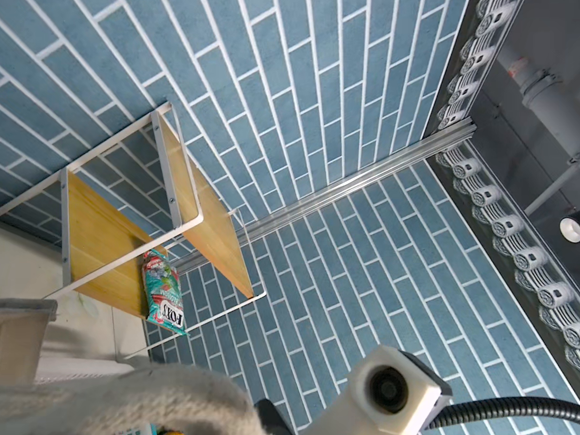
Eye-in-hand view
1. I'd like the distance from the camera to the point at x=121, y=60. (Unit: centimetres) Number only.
42.3
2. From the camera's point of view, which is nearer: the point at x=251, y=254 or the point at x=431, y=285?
point at x=431, y=285
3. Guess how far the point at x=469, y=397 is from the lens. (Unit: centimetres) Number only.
66.8
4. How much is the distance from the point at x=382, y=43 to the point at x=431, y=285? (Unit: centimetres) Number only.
48.3
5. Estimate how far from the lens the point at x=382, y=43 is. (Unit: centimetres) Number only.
59.7
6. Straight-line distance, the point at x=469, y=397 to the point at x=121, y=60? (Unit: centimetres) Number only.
83.0
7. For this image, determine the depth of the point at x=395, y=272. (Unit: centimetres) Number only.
80.6
